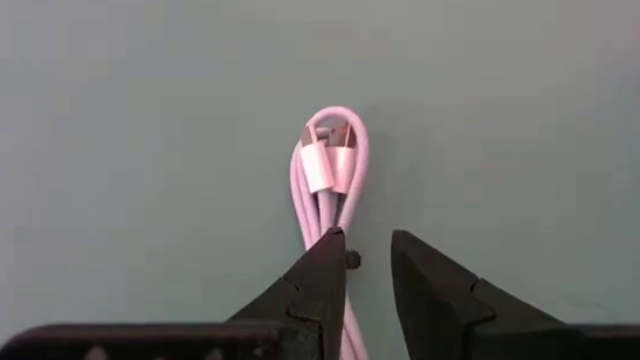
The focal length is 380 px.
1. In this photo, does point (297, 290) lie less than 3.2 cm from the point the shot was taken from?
Nope
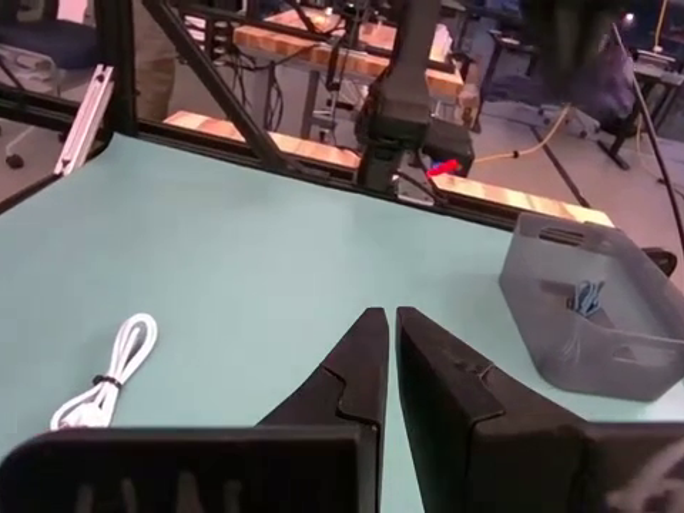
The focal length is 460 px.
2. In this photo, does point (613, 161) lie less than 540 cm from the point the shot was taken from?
Yep
